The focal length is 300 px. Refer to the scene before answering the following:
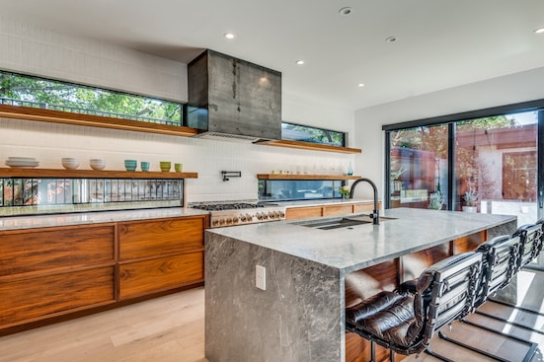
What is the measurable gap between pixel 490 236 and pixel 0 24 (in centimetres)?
509

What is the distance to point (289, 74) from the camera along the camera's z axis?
4.27 meters

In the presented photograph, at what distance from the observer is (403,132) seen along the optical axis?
5751 mm

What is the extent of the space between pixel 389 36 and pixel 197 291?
3372 mm

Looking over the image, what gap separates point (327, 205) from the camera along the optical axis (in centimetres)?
476

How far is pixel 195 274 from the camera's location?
3186 mm

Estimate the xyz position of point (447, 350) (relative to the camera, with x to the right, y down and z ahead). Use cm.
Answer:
(125, 121, 212)

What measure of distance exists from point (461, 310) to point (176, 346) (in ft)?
6.08

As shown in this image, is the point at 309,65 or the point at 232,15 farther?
the point at 309,65

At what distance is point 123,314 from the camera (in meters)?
2.67

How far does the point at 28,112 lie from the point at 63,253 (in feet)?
4.25

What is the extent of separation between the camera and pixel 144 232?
9.33 feet

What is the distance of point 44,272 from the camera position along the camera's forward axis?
92.2 inches

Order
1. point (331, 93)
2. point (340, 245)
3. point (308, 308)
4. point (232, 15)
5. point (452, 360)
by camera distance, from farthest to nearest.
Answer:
point (331, 93) → point (232, 15) → point (452, 360) → point (340, 245) → point (308, 308)

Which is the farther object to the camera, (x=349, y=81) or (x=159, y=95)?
(x=349, y=81)

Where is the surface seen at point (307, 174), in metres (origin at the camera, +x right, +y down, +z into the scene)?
(0.65, -0.12, 5.52)

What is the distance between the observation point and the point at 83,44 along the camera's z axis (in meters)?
3.15

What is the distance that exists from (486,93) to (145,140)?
4884 millimetres

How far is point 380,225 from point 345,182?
13.0 feet

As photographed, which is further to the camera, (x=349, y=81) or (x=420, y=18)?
(x=349, y=81)

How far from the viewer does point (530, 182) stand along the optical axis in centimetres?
429

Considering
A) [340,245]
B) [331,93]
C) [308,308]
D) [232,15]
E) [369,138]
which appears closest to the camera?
[308,308]

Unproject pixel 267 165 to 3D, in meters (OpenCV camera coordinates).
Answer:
(-0.09, -0.25, 4.89)
